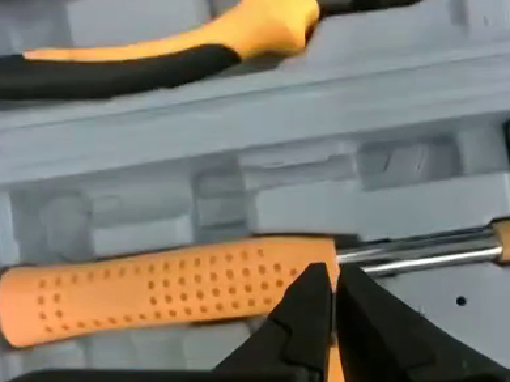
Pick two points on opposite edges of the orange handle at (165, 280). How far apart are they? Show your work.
True span ≈ 2.1 cm
Edge pixels: (162, 252), (171, 322)
Span in the image = √((171 - 162)² + (322 - 252)²) = 71 px
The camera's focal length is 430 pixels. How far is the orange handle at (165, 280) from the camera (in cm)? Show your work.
Distance = focal length × true span / span in the image = 430 × 2.1 / 71 = 12.7 cm
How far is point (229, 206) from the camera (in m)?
0.128
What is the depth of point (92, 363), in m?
0.130
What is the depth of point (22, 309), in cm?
12.2
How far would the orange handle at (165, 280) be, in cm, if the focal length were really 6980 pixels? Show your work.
Distance = focal length × true span / span in the image = 6980 × 2.1 / 71 = 206.5 cm
